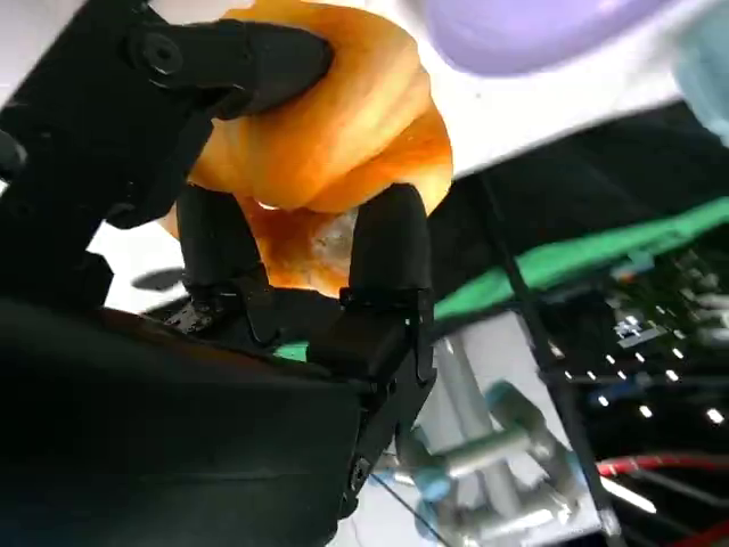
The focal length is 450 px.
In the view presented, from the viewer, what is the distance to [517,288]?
0.741 metres

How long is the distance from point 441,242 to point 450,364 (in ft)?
2.525

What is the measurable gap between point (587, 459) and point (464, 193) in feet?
1.550

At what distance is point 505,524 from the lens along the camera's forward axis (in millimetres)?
1322

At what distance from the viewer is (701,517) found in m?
3.599

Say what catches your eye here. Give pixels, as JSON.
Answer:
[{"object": "roll", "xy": [332, 124]}]

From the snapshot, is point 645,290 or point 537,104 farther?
point 645,290

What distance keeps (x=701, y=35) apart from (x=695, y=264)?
14.253ft

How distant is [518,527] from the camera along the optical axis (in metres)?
1.324

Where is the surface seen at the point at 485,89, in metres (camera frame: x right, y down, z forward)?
(0.090, -0.141, 0.331)

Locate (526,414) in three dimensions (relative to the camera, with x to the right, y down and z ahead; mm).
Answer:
(442, 373, 1216)

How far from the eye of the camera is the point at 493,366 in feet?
5.001

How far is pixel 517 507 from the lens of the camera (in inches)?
52.20

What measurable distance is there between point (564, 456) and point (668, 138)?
0.958 m

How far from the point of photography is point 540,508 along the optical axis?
4.352 feet

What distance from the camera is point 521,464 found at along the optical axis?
4.472 feet

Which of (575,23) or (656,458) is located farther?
(656,458)

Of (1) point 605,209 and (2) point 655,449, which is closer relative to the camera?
(1) point 605,209
